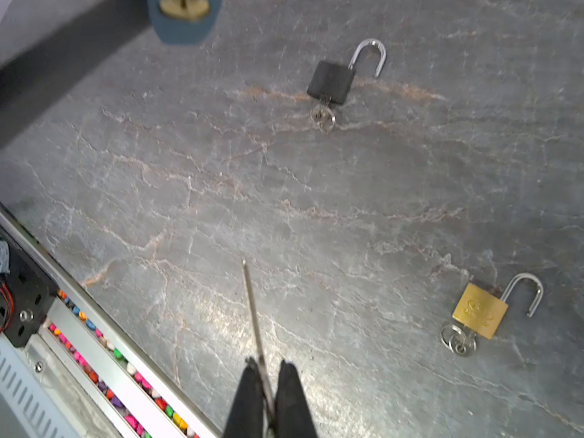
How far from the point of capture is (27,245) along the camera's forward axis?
37.1cm

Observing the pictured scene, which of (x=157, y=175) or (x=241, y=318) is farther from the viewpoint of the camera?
(x=157, y=175)

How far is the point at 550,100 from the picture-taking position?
24.8cm

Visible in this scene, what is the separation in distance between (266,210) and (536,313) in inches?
7.75

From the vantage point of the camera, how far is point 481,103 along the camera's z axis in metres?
0.260

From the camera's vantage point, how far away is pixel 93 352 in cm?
32.9

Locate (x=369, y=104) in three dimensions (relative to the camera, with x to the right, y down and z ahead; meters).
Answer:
(0.063, -0.089, 0.283)

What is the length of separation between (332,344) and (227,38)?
0.284 meters

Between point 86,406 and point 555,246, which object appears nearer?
point 555,246

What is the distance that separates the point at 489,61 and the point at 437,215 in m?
0.117

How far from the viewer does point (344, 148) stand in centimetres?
28.4

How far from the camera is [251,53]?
322mm

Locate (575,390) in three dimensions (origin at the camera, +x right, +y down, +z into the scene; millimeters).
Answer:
(167, 95, 226)

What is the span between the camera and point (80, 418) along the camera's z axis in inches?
12.59

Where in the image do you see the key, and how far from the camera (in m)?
(252, 303), 0.282 m

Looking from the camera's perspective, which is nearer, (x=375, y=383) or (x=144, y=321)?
(x=375, y=383)

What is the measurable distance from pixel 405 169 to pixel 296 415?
225 millimetres

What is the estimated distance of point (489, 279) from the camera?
0.805 ft
